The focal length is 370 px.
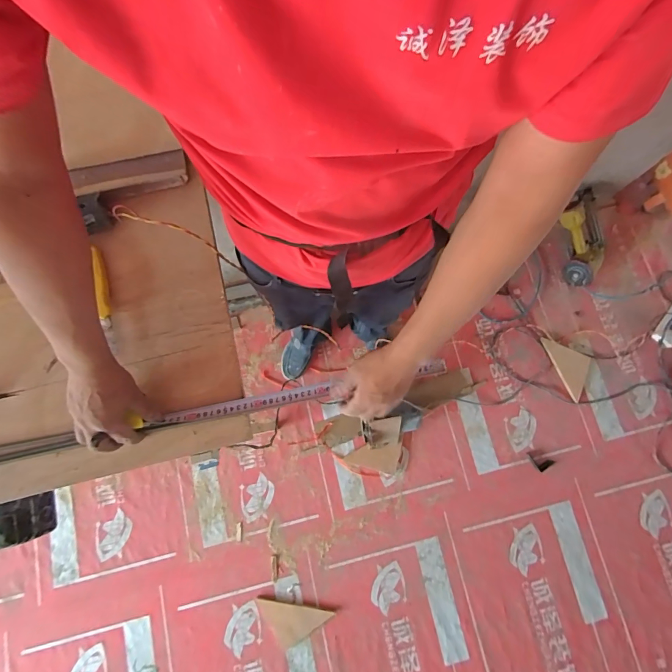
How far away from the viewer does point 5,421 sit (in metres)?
0.57

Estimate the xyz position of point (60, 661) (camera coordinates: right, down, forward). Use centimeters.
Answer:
(-85.1, 100.5, 115.3)

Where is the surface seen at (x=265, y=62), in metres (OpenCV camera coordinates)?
(-0.040, -0.154, 0.210)

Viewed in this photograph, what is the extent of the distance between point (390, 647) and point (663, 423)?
1284 mm

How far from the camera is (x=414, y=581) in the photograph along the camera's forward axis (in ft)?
4.11

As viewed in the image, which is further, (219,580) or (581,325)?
(581,325)

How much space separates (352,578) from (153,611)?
25.66 inches

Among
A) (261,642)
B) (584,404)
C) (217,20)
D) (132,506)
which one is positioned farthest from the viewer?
(584,404)

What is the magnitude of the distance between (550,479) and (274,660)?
1111 millimetres

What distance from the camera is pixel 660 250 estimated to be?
66.08 inches

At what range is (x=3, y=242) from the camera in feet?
1.07

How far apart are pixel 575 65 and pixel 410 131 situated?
0.331ft

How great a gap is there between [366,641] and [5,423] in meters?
1.21

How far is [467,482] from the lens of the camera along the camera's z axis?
4.417 feet

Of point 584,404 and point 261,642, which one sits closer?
point 261,642

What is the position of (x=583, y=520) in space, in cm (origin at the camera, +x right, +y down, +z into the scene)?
(87.6, 65.5, 132.5)

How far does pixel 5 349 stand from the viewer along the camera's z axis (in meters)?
0.60

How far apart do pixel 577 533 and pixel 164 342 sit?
1.49 meters

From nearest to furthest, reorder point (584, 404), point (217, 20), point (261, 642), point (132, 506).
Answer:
point (217, 20) < point (261, 642) < point (132, 506) < point (584, 404)

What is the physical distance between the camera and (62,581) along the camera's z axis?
1217 mm

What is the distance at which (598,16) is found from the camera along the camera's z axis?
0.19 metres

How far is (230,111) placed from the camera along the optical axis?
0.24 meters
